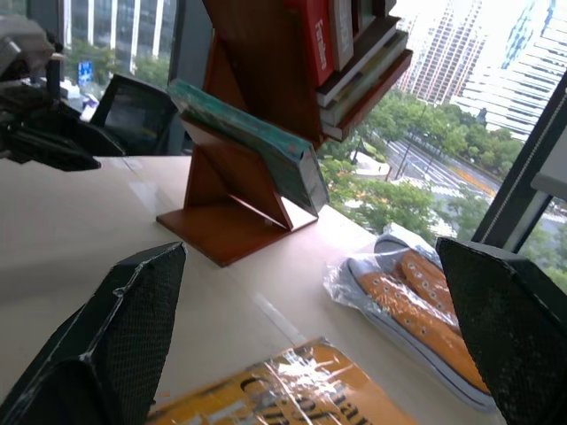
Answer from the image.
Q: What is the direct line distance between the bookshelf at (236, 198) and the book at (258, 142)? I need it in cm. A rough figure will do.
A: 27 cm
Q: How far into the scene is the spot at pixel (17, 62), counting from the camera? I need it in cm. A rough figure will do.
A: 28 cm
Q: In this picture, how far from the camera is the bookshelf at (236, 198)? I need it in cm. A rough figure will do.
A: 68 cm
